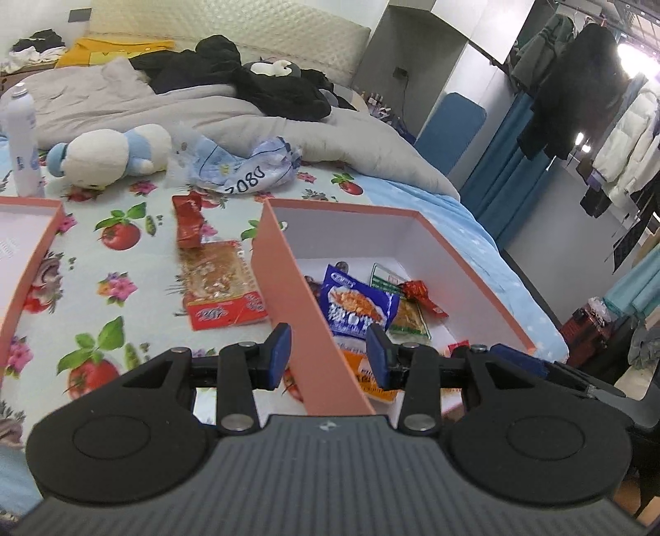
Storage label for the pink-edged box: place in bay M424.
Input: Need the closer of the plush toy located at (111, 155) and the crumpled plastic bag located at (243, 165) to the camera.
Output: The plush toy.
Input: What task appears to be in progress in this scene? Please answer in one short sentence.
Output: Packaged snacks are apparently being packed into a box.
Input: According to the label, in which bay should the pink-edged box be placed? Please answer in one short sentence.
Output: The box should be placed in bay M424.
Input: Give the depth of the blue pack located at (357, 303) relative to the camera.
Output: 398 millimetres.
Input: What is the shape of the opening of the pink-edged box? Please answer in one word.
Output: Rectangular
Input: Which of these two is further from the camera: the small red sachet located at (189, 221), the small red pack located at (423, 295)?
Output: The small red pack.
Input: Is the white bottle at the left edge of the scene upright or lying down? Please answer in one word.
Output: Upright
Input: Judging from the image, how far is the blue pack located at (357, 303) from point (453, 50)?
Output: 1991 millimetres.
